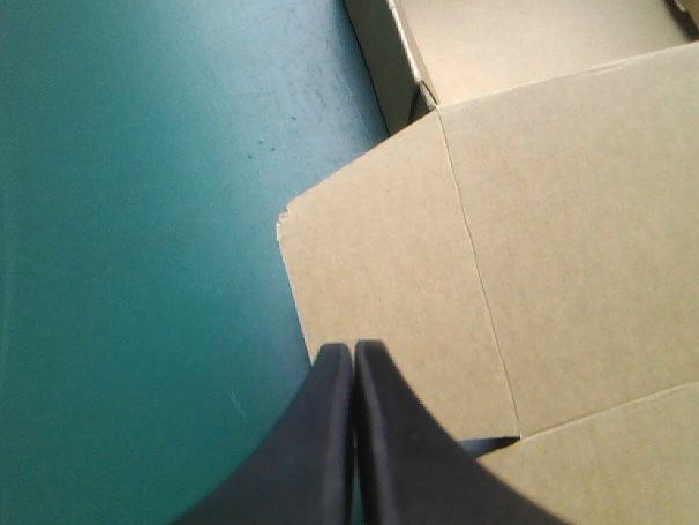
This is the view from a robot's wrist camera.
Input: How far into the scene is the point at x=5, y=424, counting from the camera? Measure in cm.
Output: 34.0
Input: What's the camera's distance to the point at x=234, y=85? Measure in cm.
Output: 40.3
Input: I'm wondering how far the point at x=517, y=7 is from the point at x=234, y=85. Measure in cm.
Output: 21.5
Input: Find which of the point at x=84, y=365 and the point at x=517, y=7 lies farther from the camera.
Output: point at x=517, y=7
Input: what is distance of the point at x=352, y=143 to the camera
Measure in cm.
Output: 39.1
